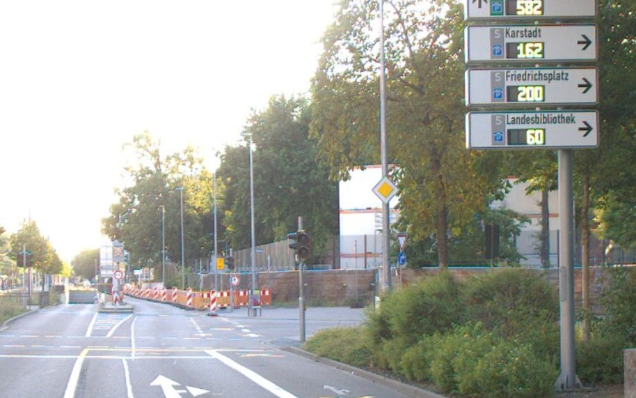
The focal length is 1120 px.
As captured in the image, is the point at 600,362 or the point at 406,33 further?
the point at 406,33

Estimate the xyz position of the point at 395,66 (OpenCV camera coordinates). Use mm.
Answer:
(1909, -3115, 28221)

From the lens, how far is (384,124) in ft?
82.3

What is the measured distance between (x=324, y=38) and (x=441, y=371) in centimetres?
1248

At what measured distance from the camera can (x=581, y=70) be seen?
15.8m

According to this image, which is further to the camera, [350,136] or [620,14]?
[350,136]

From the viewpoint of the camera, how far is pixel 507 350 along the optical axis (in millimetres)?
14626

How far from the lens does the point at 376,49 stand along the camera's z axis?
25847 millimetres

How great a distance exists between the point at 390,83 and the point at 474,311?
720cm

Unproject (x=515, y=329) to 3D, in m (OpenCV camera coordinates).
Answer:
(3.12, 1.96, 17.80)

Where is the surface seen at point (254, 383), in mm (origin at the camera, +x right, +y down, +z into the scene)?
(-1051, 2888, 18386)

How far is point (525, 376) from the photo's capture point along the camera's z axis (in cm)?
1408

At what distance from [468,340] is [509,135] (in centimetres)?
321

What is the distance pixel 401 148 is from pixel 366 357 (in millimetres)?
5849

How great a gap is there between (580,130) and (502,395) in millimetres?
3699

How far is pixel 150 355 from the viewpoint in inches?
1016

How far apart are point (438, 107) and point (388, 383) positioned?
1192cm

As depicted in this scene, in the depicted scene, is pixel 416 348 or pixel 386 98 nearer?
pixel 416 348

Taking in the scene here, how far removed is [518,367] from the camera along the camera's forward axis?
14.2 metres

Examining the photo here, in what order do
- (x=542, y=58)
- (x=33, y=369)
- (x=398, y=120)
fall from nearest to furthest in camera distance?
(x=542, y=58) → (x=33, y=369) → (x=398, y=120)

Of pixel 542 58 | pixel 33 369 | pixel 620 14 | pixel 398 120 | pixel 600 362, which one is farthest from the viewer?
pixel 398 120

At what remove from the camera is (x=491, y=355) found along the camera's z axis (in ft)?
48.5

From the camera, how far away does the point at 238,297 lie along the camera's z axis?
68234mm
